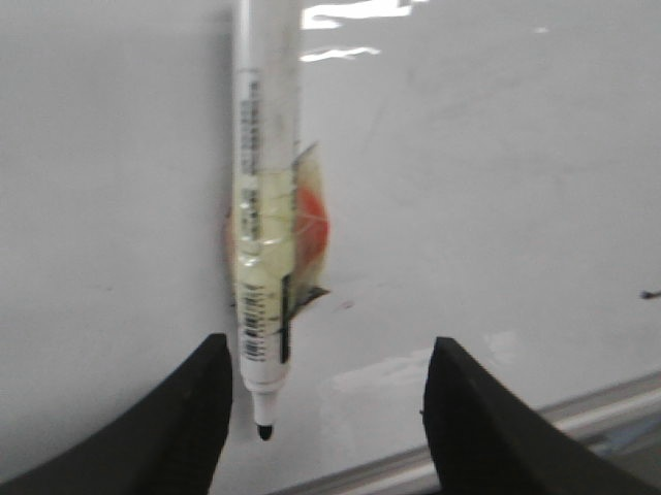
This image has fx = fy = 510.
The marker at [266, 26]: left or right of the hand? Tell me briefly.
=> From what I can see, left.
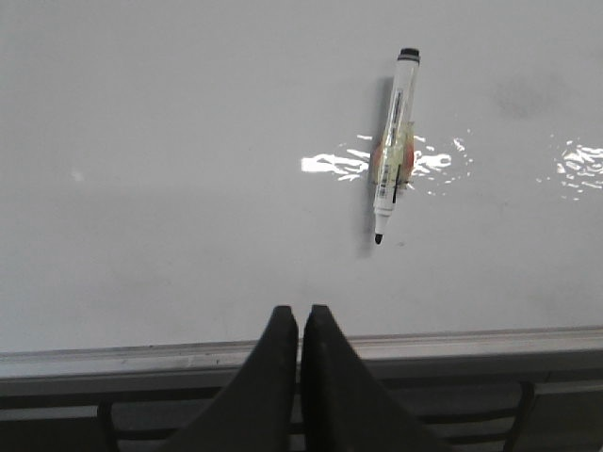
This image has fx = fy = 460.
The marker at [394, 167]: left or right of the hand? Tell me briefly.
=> From what I can see, right.
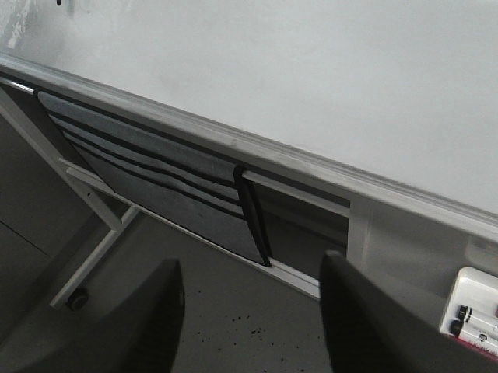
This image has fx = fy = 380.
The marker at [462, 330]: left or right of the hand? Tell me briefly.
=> From what I can see, right.
